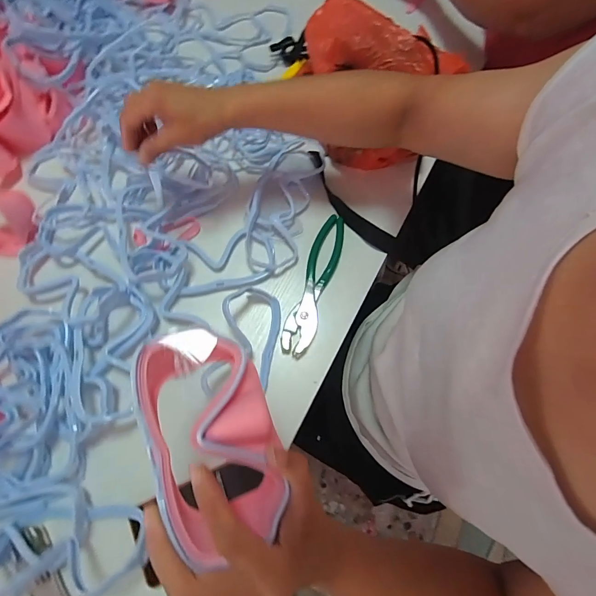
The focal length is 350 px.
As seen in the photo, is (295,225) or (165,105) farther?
(295,225)

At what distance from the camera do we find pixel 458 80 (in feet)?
1.04

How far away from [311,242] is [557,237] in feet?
1.02

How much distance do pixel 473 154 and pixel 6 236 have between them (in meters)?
0.56

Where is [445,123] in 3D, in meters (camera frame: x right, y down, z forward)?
(0.136, -0.161, 0.321)

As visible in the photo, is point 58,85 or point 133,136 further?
point 58,85

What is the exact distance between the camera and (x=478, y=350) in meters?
0.23

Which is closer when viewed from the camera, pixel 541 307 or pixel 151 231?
pixel 541 307

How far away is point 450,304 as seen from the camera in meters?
0.28

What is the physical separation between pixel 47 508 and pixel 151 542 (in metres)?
0.27

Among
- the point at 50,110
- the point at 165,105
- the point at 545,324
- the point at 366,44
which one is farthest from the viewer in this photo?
the point at 50,110

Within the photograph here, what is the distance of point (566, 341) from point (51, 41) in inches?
27.52

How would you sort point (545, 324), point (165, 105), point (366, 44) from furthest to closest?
point (366, 44)
point (165, 105)
point (545, 324)

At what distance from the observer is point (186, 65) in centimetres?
56.0

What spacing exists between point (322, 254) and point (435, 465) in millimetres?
289

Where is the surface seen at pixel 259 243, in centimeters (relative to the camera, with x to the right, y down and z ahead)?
(-5.2, -7.4, 47.5)

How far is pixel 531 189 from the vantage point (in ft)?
0.75

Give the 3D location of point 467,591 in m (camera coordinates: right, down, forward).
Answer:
(0.135, 0.234, 0.277)

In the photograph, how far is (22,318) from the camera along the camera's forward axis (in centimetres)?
39.9

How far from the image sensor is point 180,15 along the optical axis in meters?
0.59

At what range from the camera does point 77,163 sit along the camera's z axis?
508 mm

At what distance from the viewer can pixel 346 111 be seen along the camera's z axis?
37.2cm

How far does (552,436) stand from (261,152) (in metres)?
0.48
